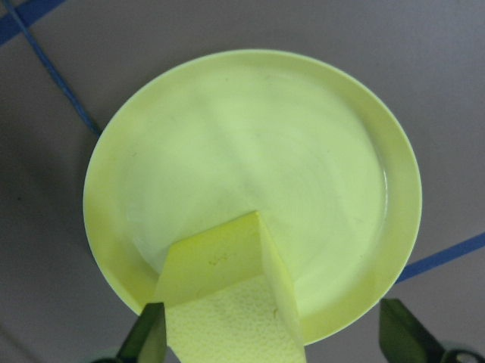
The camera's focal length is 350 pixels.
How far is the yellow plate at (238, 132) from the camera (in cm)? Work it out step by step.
True size ≈ 20.7 cm
Edges: (91, 161), (419, 219)
Size in the image = √((419 - 91)² + (219 - 161)²) = 333 px
Distance = focal length · true size / size in the image = 350 · 20.7 / 333 = 21.8 cm
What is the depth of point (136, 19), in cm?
19.1
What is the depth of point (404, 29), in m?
0.197
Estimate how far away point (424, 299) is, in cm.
26.6
